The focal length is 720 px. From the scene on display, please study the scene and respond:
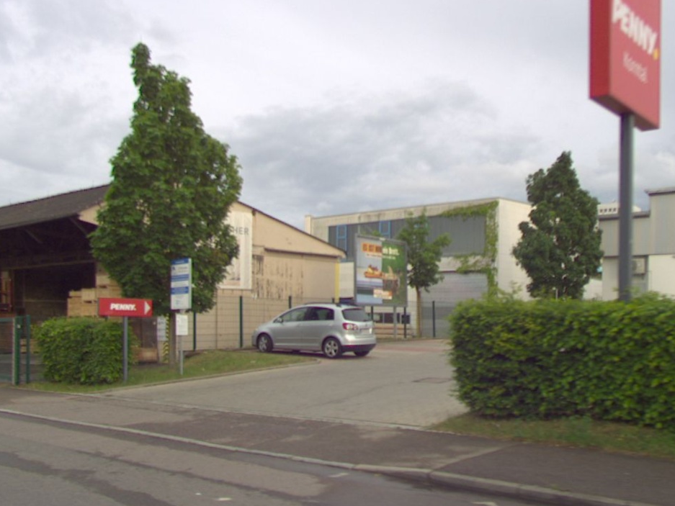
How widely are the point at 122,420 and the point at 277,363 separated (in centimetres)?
797

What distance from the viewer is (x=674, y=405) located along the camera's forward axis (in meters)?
8.37

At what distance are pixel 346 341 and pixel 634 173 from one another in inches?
483

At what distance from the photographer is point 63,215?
27.4 metres

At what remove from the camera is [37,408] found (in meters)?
14.4

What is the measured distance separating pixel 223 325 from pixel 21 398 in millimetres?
12980

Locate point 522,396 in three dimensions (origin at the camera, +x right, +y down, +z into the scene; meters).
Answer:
(2.58, 1.94, 9.86)

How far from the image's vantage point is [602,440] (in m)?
8.37

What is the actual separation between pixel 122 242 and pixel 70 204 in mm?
13930

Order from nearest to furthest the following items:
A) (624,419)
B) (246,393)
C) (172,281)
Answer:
(624,419) → (246,393) → (172,281)

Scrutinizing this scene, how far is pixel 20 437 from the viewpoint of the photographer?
1081 centimetres

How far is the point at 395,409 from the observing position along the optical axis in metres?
12.1

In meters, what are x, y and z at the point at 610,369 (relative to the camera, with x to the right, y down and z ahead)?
(3.42, 1.42, 8.88)

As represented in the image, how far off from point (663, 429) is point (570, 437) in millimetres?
1064

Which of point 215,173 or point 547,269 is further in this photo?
point 547,269

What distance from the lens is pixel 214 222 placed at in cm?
1918

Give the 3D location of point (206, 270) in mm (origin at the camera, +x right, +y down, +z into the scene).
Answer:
(-3471, 452, 19145)

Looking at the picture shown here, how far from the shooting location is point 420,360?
73.7ft

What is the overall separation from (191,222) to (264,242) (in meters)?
13.0

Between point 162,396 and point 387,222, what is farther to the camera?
point 387,222

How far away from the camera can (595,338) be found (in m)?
9.01

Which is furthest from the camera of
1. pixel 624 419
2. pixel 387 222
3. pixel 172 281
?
pixel 387 222

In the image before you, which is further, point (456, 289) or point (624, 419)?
point (456, 289)
